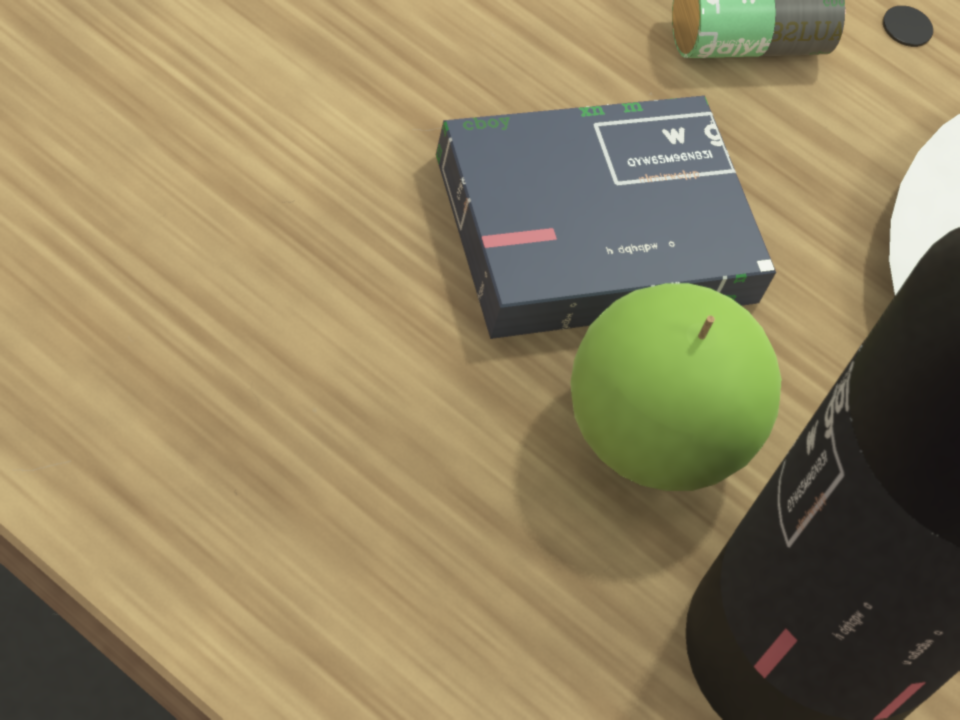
[request] Checking: how far is the coin at (907, 26) from my camera right now (cm)?
[reply] 69.2
[request] Give me the range from the camera to the point at (923, 116). [cm]
[reply] 66.9
[request] I'd like the distance from the camera to the box at (597, 210). [cm]
[reply] 58.9
[request] Could you work out the distance between the point at (953, 309) and the coin at (907, 26) (cm)?
[reply] 36.1
